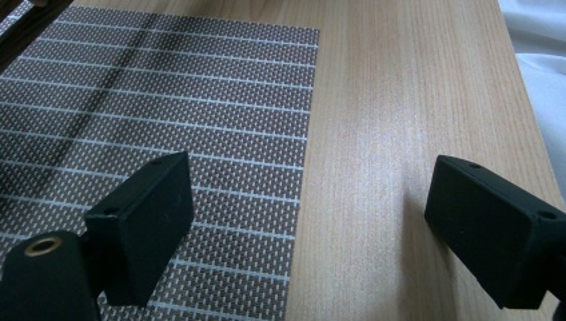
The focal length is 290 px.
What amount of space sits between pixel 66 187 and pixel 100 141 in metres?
0.02

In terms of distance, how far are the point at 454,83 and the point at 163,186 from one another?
126 mm

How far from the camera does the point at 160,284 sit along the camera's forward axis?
0.293ft

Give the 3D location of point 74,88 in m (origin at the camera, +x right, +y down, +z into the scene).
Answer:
(-0.090, -0.031, 0.124)

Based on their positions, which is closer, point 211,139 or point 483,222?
point 483,222

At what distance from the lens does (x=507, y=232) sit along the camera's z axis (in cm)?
6.4

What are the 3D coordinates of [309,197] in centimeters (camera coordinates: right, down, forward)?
(0.9, 1.3, 10.3)

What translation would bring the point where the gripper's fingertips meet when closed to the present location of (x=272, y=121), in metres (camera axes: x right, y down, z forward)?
(-0.014, -0.023, 0.003)

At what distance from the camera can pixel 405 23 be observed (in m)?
0.14

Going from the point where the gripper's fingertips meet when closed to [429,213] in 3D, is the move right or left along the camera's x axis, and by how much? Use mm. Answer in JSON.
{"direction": "right", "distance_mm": 39}

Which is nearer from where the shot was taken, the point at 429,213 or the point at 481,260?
the point at 481,260

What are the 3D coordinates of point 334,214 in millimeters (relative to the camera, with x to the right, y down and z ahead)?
(18, 19, 100)

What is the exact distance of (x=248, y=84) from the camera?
12.5 cm

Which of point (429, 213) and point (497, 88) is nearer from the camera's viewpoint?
point (429, 213)

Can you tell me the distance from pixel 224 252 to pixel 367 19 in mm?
128

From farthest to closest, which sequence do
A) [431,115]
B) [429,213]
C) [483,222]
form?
[431,115] > [429,213] > [483,222]

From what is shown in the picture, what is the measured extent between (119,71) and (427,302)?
5.88 inches

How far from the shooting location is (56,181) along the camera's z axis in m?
0.10

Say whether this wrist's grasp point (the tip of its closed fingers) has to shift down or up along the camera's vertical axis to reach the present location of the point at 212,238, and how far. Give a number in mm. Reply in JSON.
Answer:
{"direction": "down", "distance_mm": 18}

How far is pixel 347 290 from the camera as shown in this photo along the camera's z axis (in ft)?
0.29

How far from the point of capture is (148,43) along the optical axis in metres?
0.14

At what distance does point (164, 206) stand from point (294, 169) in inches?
2.06

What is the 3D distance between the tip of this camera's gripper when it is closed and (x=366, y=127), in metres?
0.03

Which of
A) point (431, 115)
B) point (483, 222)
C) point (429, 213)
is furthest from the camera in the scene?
point (431, 115)

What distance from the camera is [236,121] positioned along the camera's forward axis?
0.384 feet

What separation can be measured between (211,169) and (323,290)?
0.06m

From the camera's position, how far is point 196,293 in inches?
3.48
